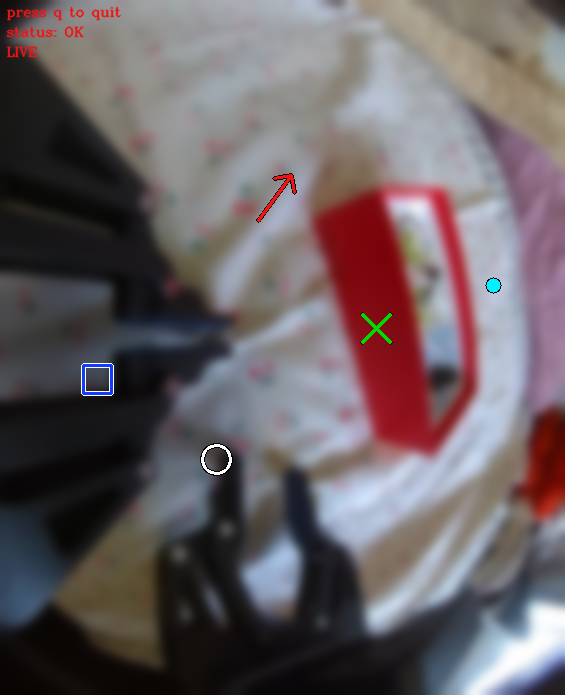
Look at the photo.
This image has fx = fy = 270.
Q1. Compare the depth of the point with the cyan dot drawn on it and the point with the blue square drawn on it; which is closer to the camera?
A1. The point with the blue square drawn on it.

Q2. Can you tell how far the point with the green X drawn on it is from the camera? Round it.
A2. Approximately 16 cm.

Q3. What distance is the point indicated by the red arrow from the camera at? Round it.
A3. Approximately 13 cm.

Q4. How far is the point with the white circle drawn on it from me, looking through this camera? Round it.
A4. Approximately 14 cm.

